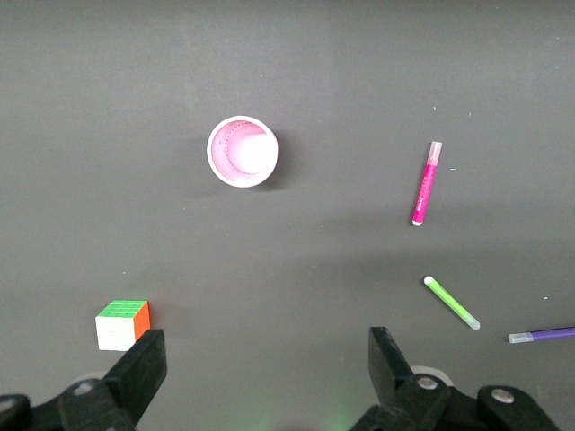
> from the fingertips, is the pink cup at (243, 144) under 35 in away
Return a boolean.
True
